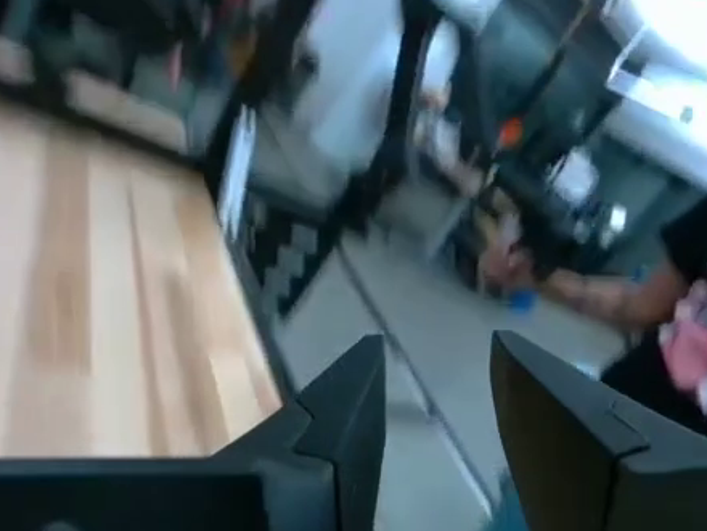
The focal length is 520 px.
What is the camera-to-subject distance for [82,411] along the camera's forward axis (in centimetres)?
31.6

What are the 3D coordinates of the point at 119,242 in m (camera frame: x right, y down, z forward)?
(-0.207, -0.021, 0.477)

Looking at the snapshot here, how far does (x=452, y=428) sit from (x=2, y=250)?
2.08m

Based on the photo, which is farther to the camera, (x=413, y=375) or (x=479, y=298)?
(x=479, y=298)

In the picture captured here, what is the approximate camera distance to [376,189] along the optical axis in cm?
82.4

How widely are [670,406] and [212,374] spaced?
1.714 ft

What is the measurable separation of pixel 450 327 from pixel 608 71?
2081 millimetres

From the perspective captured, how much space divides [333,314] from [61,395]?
7.034 feet

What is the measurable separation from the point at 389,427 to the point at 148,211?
1601 millimetres

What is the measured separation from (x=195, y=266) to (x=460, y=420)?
2.03 meters

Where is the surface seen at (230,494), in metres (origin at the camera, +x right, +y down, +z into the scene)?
(-0.008, 0.016, 0.036)

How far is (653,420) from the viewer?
6.5cm

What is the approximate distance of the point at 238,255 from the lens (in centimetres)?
58.5

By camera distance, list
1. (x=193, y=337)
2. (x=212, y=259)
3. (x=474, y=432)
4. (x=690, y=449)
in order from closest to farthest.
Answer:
(x=690, y=449) → (x=193, y=337) → (x=212, y=259) → (x=474, y=432)

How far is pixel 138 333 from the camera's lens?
1.297 feet

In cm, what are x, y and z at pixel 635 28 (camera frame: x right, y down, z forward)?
(195.3, -164.2, 344.4)

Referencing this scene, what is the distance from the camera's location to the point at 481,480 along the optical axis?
2.02 meters

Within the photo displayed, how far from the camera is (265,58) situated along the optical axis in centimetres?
65.8

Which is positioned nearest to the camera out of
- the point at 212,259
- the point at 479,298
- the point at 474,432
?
the point at 212,259

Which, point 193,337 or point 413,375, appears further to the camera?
point 413,375

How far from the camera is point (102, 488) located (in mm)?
37

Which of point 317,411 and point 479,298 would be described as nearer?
point 317,411

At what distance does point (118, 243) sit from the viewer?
47.6 cm
